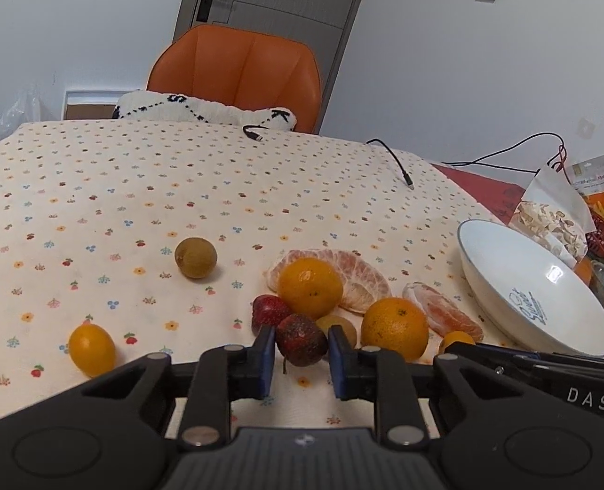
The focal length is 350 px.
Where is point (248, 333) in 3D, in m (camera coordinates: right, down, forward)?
(-0.031, 0.051, 0.198)

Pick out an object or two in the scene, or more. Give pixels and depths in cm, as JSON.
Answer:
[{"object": "knitted cushion", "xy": [194, 111], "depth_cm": 81.0}, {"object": "table", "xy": [72, 181], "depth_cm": 27.7}, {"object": "orange padded chair", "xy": [236, 72], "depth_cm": 90.3}, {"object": "dark strawberry", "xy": [300, 340], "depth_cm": 14.6}]

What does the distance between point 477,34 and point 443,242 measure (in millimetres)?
1076

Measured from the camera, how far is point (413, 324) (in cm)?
19.2

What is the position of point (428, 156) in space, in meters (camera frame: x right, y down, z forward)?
(0.486, -0.343, 1.256)

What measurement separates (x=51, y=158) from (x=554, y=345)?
1.657 ft

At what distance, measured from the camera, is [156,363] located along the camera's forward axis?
8.9cm

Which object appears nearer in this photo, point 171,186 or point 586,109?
point 171,186

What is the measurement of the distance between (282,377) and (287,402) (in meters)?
0.02

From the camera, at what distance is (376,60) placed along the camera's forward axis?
4.857ft

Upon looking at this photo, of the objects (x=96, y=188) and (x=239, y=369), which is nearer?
(x=239, y=369)

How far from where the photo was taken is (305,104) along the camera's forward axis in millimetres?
880

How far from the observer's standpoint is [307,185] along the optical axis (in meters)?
0.40

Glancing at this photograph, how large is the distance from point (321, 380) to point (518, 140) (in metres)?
1.06

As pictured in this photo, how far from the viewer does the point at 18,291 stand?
0.532ft

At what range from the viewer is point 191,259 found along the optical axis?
0.21 meters

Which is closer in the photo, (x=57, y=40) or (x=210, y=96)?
(x=210, y=96)

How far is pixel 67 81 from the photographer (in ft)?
4.04
